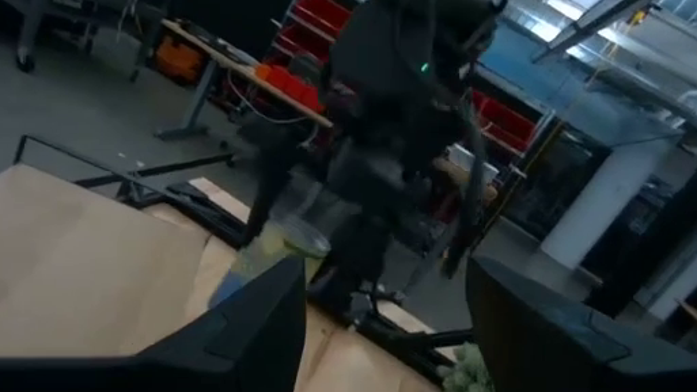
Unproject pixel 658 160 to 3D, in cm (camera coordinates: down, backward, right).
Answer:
(-42.2, -517.0, 369.7)

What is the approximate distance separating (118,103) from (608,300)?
3.88 m

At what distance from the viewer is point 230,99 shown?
12.541ft

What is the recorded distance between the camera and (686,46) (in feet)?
13.23

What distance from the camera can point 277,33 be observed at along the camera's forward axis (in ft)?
14.71

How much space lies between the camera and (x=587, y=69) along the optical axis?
17.029 feet

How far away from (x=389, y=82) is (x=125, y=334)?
26.4 centimetres

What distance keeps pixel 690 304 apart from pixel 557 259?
1.57 metres

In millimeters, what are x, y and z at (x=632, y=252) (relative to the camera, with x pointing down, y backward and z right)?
(87, -659, 432)

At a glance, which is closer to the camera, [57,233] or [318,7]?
[57,233]

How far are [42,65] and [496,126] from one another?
4177mm

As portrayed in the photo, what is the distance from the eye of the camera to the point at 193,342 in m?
0.06

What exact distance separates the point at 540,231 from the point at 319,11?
372.8cm

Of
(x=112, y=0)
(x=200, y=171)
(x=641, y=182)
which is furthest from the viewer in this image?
(x=641, y=182)

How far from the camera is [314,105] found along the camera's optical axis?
10.829ft

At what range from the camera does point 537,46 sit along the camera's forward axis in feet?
17.08

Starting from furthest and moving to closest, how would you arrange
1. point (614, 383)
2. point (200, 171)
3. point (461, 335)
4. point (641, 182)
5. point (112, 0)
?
point (641, 182) → point (112, 0) → point (200, 171) → point (461, 335) → point (614, 383)

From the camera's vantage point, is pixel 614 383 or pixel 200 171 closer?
pixel 614 383

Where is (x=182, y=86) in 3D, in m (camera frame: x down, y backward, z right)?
(-1.271, -5.102, -1.915)

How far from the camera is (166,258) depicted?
1.418 feet

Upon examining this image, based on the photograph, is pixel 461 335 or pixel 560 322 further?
pixel 461 335

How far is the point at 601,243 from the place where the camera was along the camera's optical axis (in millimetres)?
5447

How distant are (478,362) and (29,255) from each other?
1.946ft
